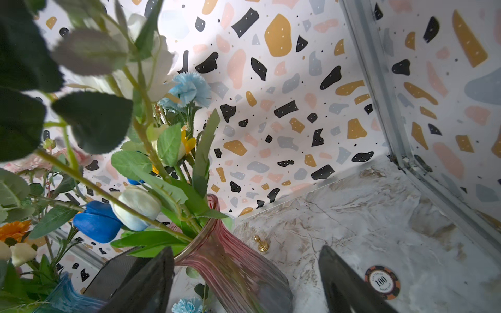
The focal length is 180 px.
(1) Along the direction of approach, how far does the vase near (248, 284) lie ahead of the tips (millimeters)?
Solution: Around 77 mm.
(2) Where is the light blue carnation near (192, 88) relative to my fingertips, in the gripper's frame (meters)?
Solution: Left: 0.074 m, up: 0.058 m and forward: 0.179 m.
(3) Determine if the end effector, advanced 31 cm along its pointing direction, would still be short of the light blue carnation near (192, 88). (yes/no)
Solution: No.
